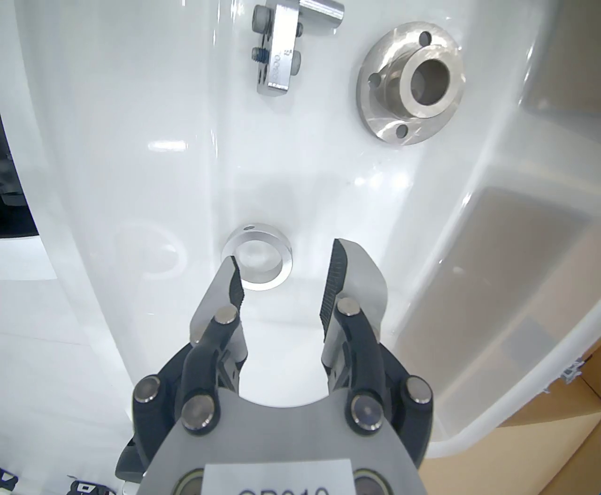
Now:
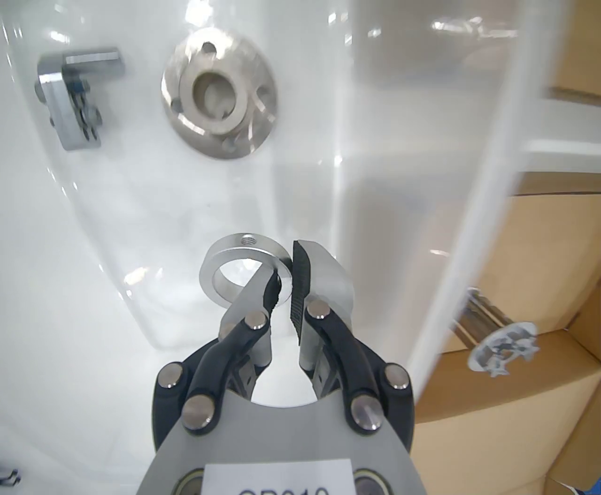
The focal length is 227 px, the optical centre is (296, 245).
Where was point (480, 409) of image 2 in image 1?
[510, 426]
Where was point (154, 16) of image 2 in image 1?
out of view
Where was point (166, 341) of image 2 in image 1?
hidden
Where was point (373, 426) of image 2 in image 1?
on the gripper
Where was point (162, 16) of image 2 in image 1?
out of view
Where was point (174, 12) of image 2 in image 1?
out of view
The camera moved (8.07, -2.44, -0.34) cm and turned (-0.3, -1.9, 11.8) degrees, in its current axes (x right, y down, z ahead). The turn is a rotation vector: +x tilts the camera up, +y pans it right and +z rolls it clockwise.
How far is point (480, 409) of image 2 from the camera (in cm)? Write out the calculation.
Same point in image 1: (510, 426)
Lens distortion: too large to triangulate
Depth ≈ 20.6 cm
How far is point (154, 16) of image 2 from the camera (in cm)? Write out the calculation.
Same point in image 1: out of view, so can't triangulate
Depth ≈ 9.9 cm
